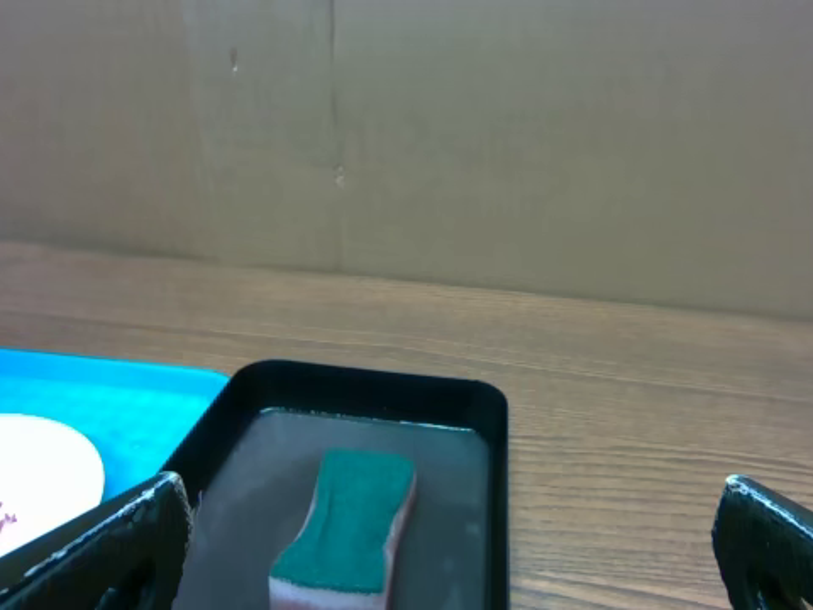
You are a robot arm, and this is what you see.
**Rotating the image by a half turn, which half holds the plate @ (7, 468), right or left?**
right

**In a 1x2 grid whose cells are indexed by decreasing x, which cell contains the plate @ (7, 468), column 1 or column 0?**
column 1

